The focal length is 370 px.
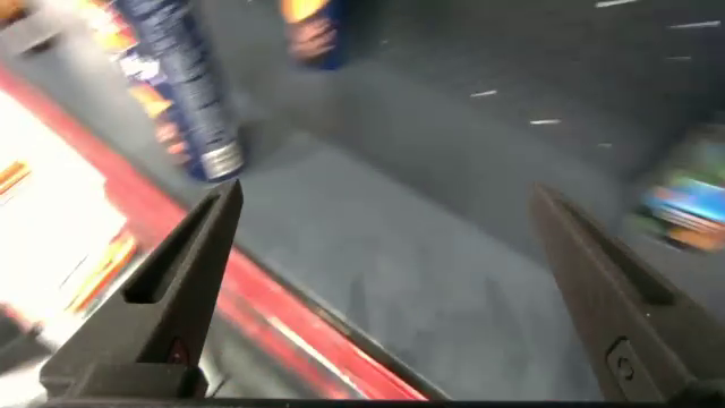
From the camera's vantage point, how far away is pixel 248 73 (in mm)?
438

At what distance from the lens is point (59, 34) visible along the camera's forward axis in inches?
18.49

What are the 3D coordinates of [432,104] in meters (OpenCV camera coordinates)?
(0.080, -0.111, 0.416)

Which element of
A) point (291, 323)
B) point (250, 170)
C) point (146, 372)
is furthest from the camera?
point (250, 170)

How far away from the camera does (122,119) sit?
1.280ft

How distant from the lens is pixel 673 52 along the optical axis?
1.077ft

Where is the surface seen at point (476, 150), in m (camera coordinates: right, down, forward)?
(0.120, -0.056, 0.384)

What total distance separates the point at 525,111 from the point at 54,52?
0.56 m

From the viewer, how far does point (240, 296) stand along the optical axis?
1.009ft

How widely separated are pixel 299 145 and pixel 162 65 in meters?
0.15

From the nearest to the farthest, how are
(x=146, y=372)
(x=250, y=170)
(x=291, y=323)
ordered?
(x=146, y=372), (x=291, y=323), (x=250, y=170)

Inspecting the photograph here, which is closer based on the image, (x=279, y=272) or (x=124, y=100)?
(x=279, y=272)

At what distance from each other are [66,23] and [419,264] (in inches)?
21.76

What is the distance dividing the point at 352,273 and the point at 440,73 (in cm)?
26.8

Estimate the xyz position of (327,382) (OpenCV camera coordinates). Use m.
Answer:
(-0.024, 0.132, 0.273)

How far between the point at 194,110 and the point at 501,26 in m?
0.32

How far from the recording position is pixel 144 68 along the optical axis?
10.57 inches

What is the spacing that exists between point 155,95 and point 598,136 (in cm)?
42.2

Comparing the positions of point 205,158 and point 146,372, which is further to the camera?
point 205,158

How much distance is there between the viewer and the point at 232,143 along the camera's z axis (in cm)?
35.0

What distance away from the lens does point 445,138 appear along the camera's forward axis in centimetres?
39.2

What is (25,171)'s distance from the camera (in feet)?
1.27

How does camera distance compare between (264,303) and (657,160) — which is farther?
(657,160)
